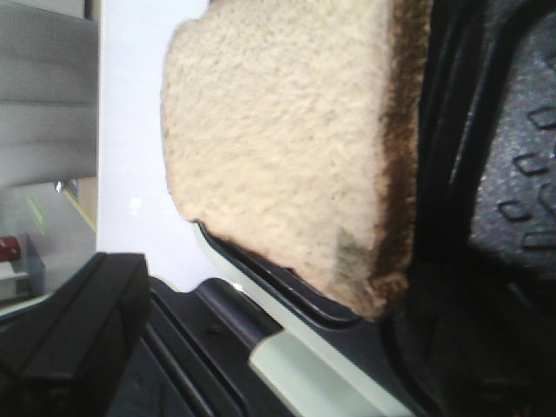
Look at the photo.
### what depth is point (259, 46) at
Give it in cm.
Its depth is about 14.4 cm.

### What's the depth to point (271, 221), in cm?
Close to 14.8 cm.

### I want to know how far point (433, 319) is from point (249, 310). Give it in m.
They're about 0.110 m apart.

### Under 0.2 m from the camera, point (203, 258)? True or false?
False

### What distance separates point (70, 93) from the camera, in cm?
The camera is 125.1 cm from point (70, 93).

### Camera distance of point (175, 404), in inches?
That's 6.1 in.

